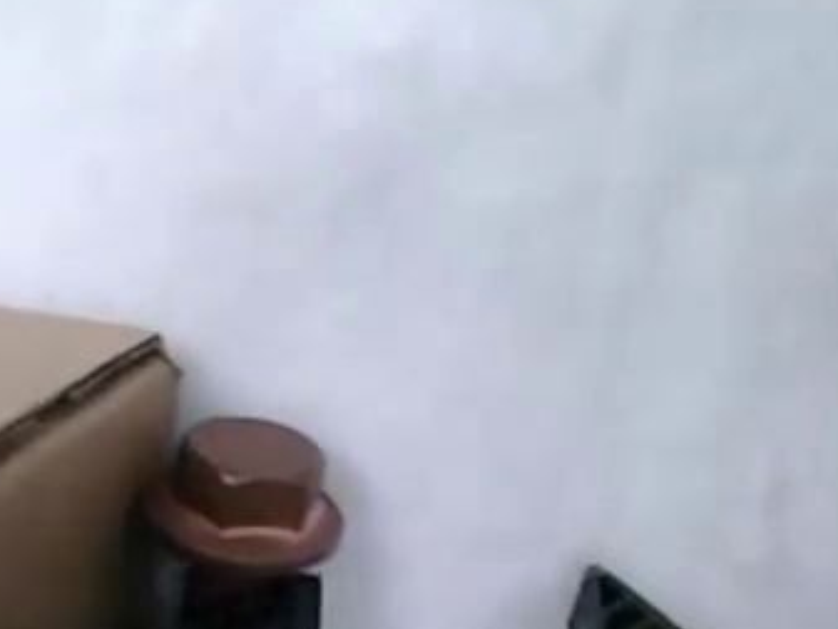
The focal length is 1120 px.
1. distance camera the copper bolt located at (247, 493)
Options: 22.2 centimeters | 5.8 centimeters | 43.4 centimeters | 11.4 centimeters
11.4 centimeters
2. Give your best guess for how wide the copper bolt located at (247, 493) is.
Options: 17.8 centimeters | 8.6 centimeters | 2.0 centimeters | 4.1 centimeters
2.0 centimeters
